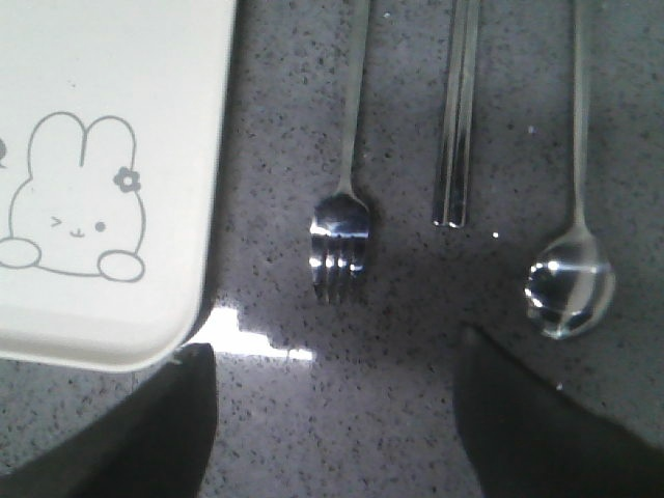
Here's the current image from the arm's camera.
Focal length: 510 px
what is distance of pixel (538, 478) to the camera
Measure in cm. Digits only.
7.7
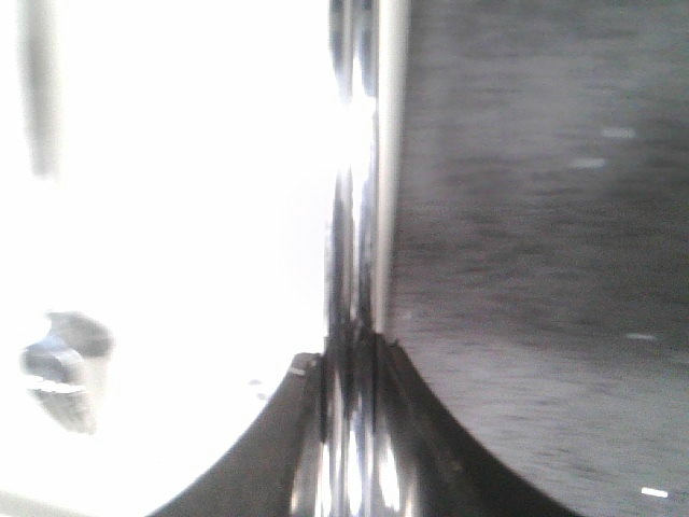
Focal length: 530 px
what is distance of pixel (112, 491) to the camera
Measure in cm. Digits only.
21.9
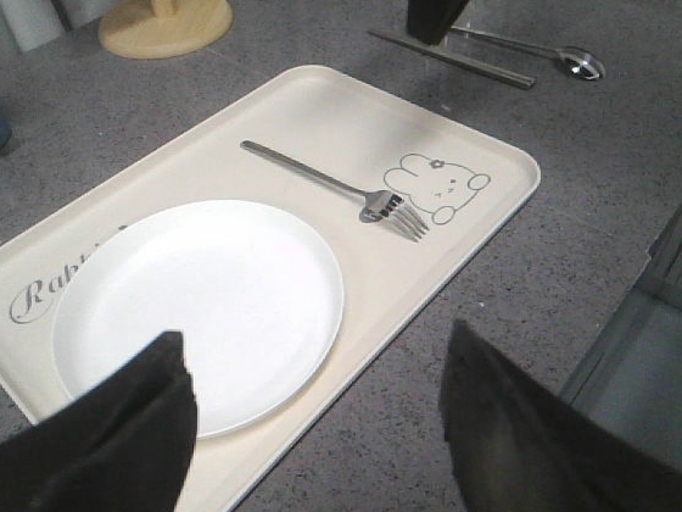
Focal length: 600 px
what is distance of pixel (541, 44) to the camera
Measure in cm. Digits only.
58.8
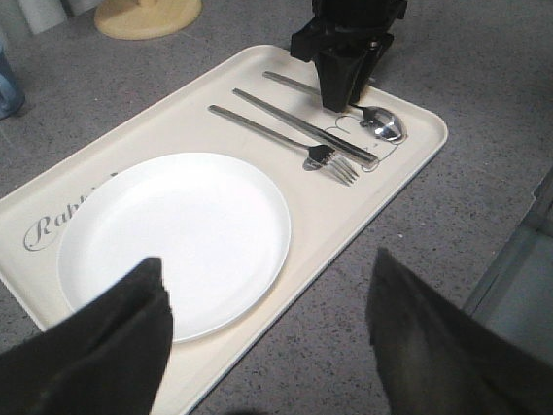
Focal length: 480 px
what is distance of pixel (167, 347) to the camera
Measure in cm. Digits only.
11.1
